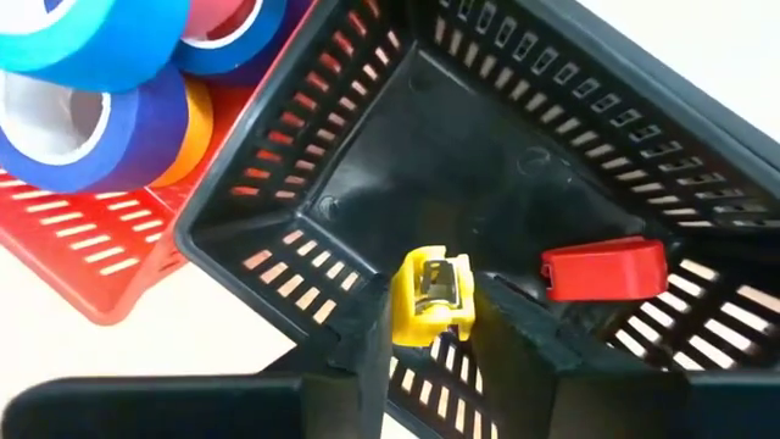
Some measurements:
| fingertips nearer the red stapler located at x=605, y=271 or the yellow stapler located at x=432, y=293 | yellow stapler |
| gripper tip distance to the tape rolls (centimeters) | 11.1 |
